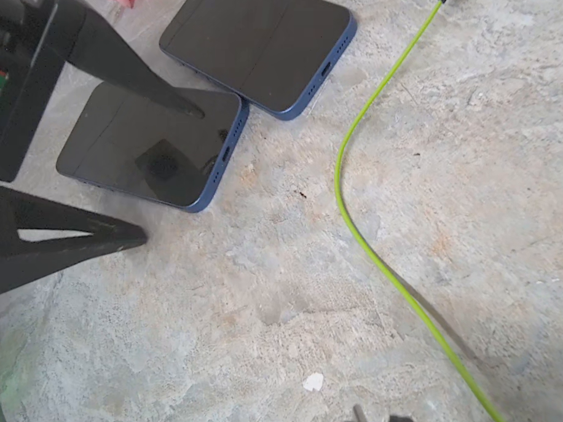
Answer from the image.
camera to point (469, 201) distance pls Looks like 0.160 meters.
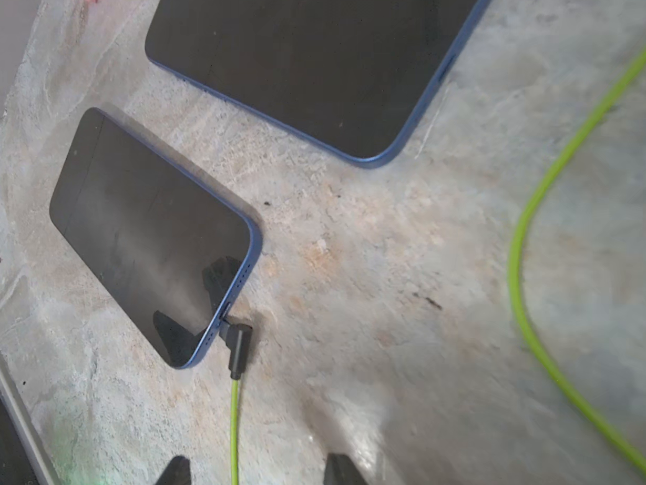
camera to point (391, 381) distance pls Looks like 0.118 meters.
